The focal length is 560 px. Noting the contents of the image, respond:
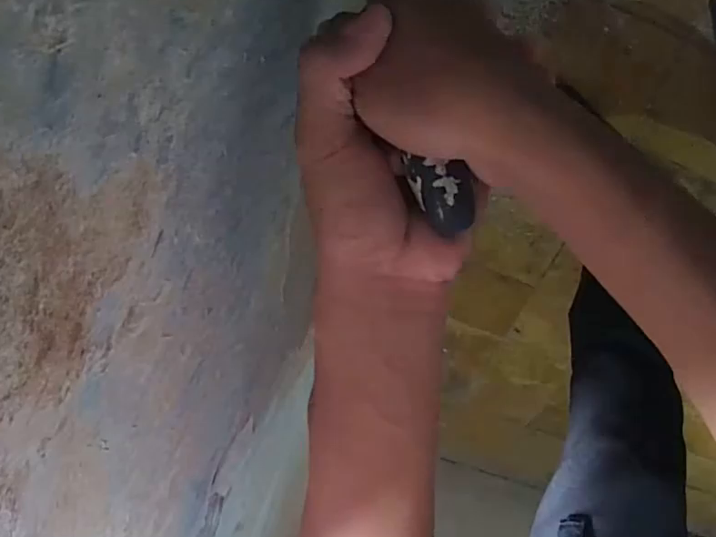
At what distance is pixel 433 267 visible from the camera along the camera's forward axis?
232 millimetres

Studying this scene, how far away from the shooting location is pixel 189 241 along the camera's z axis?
9.58 inches

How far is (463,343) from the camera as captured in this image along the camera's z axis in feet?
4.31

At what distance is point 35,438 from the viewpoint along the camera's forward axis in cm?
15.4

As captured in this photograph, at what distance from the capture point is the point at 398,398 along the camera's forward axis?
0.24 metres
